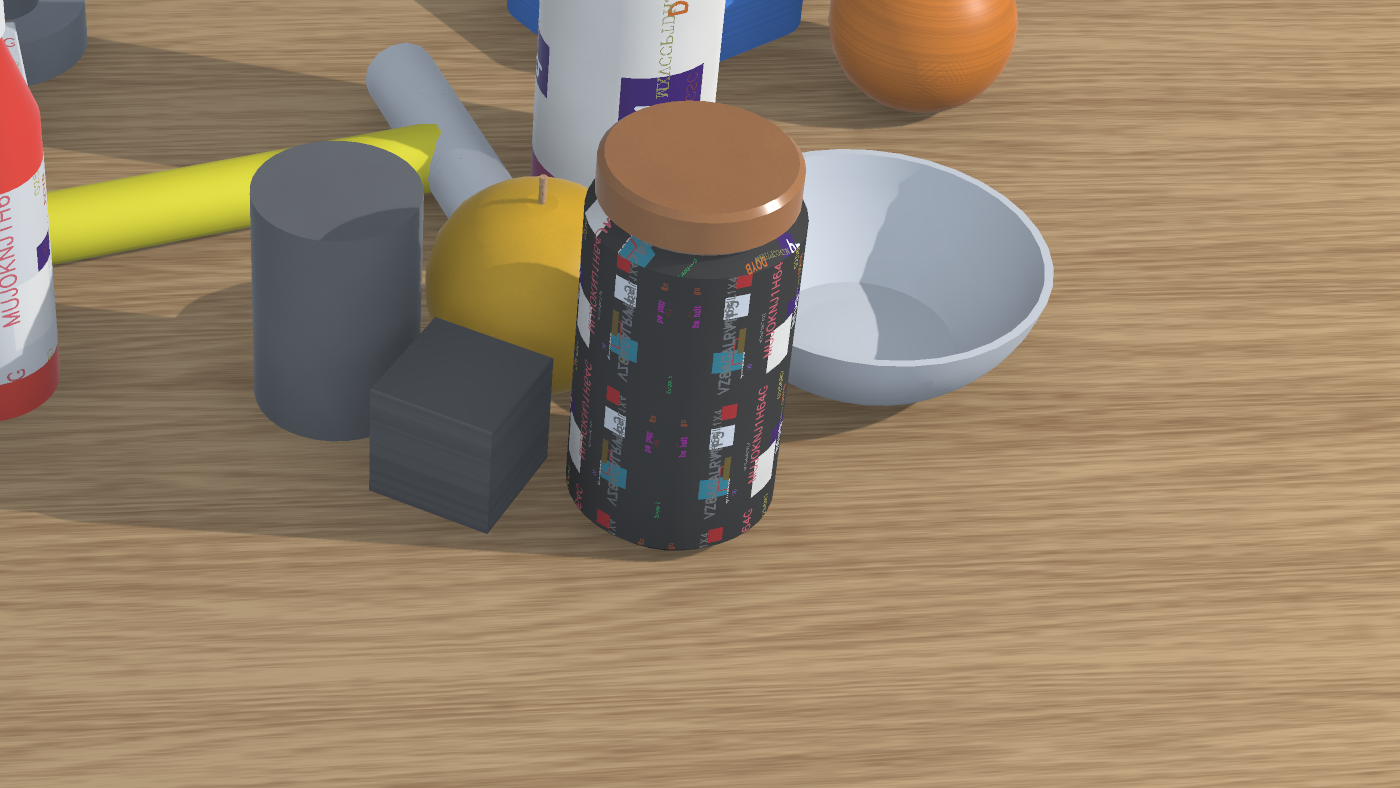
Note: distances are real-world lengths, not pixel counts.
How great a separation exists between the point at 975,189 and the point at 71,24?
0.347 metres

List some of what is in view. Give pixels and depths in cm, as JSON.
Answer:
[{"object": "cylinder", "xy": [332, 282], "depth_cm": 88.9}, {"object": "block", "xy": [460, 424], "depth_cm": 87.8}]

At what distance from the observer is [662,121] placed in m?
0.852

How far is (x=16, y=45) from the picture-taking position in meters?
1.026

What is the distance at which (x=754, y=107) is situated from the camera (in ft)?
3.613

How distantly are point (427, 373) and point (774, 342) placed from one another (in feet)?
0.374

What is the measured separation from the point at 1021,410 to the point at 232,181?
11.21 inches

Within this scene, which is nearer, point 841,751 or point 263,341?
point 841,751

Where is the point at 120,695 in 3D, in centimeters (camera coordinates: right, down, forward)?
(-16.9, 8.8, 83.6)

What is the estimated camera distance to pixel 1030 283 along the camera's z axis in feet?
3.195

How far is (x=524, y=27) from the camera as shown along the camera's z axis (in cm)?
113.2

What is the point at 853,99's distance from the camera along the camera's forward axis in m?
1.111

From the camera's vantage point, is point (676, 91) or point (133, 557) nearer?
point (133, 557)

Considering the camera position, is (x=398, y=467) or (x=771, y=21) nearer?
(x=398, y=467)

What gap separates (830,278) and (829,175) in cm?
3.6

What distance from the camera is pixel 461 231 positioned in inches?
36.40

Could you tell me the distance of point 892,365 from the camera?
91.7cm

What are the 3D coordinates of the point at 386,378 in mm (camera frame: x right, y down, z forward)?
(-98, -5, 891)
